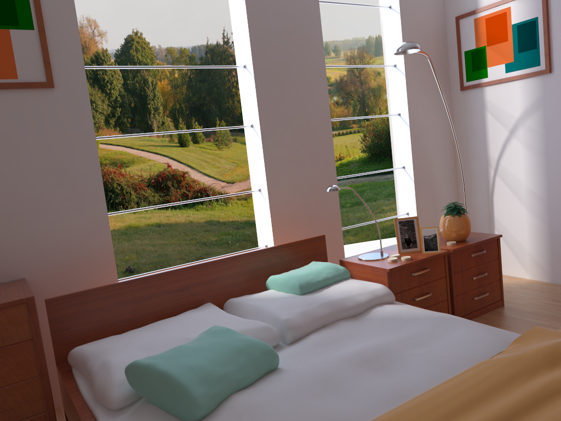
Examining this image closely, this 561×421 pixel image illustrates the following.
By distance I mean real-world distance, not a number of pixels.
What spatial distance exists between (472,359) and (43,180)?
6.17ft

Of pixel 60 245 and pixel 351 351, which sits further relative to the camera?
pixel 60 245

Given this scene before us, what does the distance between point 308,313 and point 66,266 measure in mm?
1139

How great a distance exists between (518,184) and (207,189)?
9.11 feet

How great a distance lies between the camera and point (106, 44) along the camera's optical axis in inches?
169

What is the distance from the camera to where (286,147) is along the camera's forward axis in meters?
2.84

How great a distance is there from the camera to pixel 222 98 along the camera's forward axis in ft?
15.7

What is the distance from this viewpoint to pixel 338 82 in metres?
5.14

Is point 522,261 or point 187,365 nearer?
point 187,365

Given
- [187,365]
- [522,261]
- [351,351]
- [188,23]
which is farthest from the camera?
[188,23]

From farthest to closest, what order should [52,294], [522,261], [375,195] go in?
1. [375,195]
2. [522,261]
3. [52,294]

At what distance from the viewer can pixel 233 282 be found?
94.7 inches

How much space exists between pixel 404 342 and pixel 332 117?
3.70 metres

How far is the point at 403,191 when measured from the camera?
3516 millimetres

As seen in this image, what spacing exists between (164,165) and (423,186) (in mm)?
2410

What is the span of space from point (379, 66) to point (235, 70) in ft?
6.32

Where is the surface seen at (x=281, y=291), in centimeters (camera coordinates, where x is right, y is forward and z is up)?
(1, 228, -38)

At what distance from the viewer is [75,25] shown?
7.25 feet

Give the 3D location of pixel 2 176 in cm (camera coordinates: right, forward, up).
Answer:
(-119, 208, 15)

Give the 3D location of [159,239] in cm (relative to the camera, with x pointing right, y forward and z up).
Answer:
(-114, 460, -28)

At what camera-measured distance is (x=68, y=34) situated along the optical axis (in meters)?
2.20

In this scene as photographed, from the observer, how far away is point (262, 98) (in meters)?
2.74

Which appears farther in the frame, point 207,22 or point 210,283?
point 207,22
